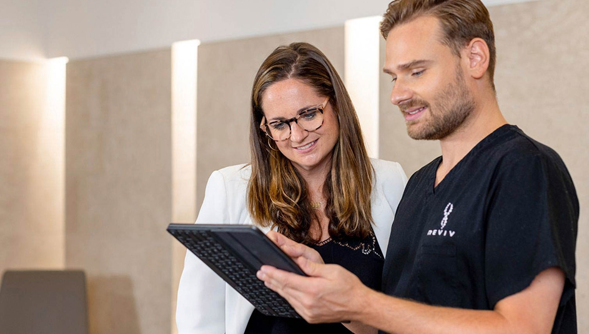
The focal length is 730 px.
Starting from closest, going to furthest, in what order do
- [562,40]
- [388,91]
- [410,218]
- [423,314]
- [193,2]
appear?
[423,314]
[410,218]
[562,40]
[388,91]
[193,2]

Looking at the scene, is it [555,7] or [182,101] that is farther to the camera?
[182,101]

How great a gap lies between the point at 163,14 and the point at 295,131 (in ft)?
8.64

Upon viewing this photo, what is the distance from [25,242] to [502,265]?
4.00 m

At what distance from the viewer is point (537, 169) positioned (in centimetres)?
106

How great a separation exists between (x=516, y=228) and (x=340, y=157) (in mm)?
728

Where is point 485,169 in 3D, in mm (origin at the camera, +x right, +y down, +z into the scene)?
(299, 3, 1135)

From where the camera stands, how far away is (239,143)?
12.2ft

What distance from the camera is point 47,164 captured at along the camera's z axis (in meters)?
4.63

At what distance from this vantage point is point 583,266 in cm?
255

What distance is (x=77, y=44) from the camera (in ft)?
14.8

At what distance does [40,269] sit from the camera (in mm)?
4518

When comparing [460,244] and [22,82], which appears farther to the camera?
[22,82]

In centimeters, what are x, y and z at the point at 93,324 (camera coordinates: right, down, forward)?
(-121, 95, 446)

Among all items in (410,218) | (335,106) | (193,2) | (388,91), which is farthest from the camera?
(193,2)

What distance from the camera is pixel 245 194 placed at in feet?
5.71

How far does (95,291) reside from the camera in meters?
4.44

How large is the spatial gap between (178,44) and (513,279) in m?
3.22

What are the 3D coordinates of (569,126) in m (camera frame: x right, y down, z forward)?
(0.98, -0.15, 2.58)

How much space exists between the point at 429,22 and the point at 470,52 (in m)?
0.08

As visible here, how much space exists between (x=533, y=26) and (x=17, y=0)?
321 cm

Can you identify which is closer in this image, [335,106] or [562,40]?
[335,106]

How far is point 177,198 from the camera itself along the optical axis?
403 cm
